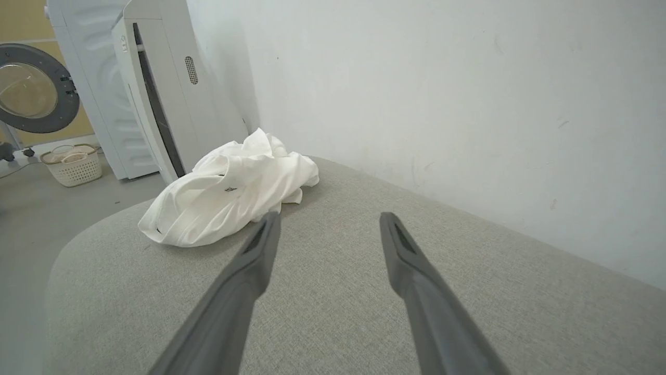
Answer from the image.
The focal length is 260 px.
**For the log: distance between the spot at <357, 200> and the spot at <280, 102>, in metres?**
Close to 0.634 m.

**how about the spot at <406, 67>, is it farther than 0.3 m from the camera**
Yep

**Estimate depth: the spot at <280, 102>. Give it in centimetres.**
The spot at <280, 102> sits about 90.5 cm away.

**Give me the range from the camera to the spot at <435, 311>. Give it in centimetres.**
I'd estimate 6.4 cm.

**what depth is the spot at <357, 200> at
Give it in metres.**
About 0.400 m from the camera.

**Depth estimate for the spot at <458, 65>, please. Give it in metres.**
Roughly 0.441 m from the viewpoint.

